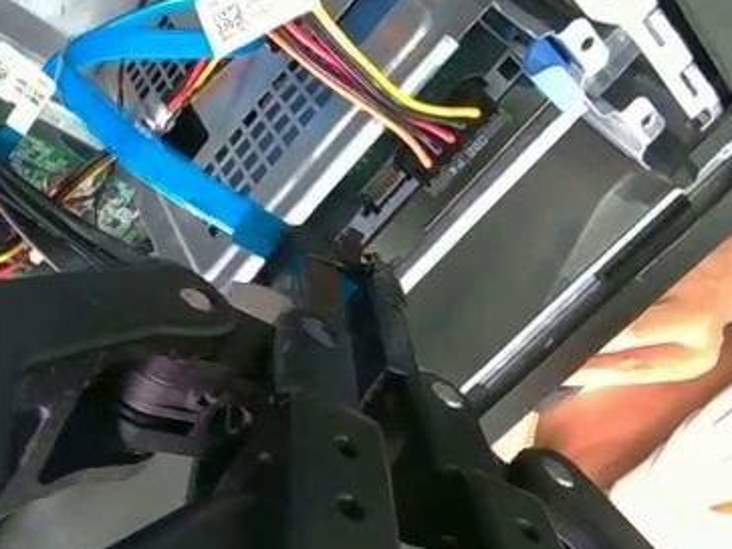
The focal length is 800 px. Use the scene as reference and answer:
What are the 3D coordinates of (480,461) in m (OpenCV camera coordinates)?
(0.016, 0.027, 0.115)

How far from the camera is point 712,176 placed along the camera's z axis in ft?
0.736

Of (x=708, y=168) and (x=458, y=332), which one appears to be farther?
(x=458, y=332)

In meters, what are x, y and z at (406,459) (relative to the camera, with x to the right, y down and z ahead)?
(0.006, 0.027, 0.116)

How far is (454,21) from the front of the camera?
187mm

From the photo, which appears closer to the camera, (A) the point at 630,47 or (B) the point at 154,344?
(B) the point at 154,344

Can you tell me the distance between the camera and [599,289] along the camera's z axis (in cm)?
23.3

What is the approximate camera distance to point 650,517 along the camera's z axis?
716 millimetres

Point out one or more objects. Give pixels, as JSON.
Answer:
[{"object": "flat blue wire", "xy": [136, 150]}]

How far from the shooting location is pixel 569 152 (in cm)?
26.3

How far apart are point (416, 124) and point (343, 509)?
0.117 metres

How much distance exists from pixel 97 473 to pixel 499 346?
15.7cm

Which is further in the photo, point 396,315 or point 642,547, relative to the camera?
point 396,315

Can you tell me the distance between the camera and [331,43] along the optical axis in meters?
0.169

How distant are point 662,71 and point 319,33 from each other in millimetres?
78

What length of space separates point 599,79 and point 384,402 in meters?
0.114

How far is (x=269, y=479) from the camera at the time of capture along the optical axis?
84 millimetres

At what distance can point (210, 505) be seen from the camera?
81mm
